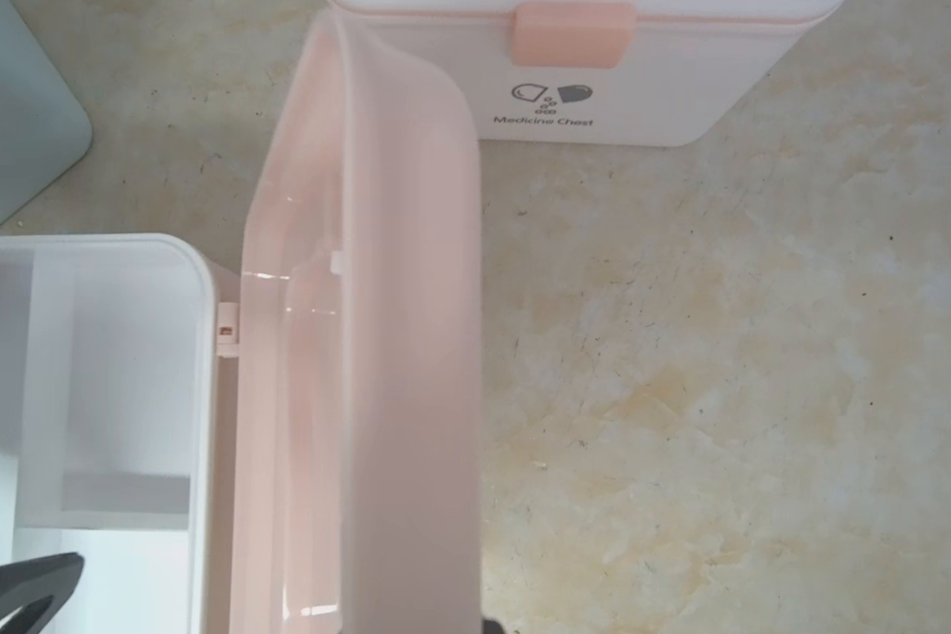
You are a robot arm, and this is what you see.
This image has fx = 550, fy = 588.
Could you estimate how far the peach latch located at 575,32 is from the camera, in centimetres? 21.2 centimetres
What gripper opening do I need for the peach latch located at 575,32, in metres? 0.026 metres
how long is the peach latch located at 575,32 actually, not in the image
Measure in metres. 0.046 metres
